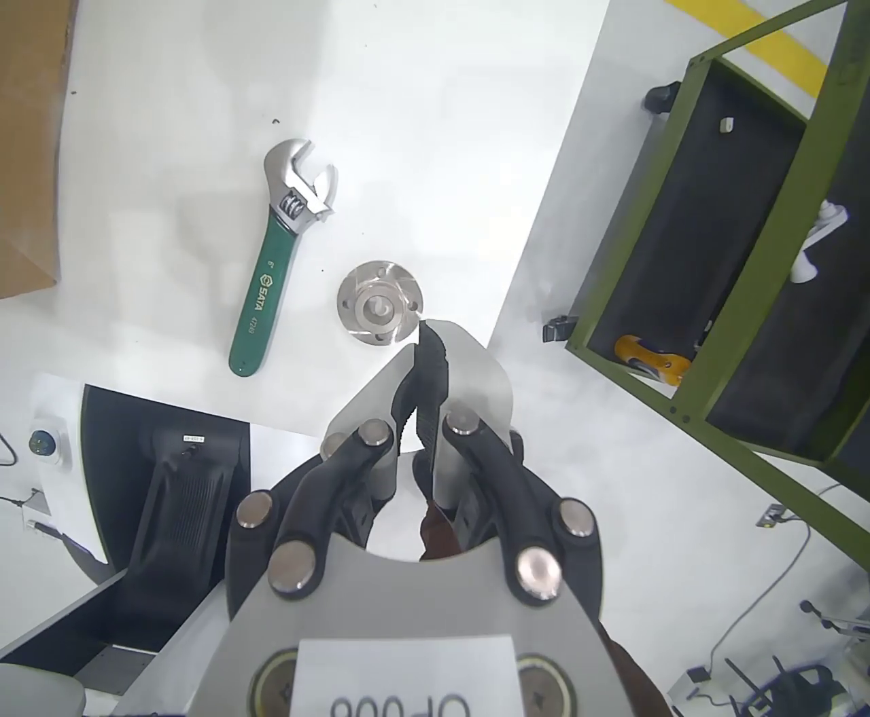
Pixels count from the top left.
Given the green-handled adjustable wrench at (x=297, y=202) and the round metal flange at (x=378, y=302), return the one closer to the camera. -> green-handled adjustable wrench
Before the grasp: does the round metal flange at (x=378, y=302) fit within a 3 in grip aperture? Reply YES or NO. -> YES
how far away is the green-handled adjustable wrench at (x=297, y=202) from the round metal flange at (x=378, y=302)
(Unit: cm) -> 7.6
